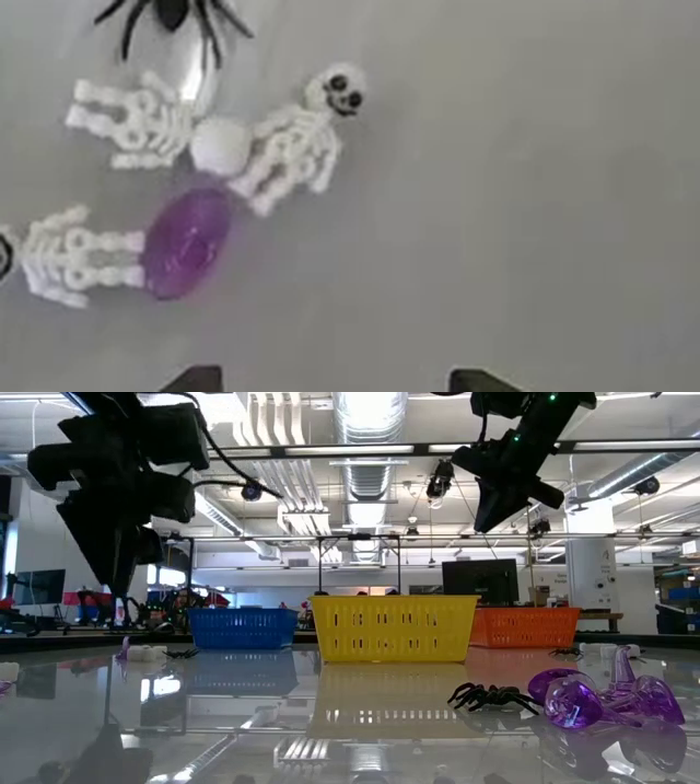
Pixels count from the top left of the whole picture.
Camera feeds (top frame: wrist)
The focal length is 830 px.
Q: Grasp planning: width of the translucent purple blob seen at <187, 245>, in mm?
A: 15 mm
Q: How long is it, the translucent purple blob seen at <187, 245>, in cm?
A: 2.5 cm
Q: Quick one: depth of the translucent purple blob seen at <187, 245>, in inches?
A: 6.6 in
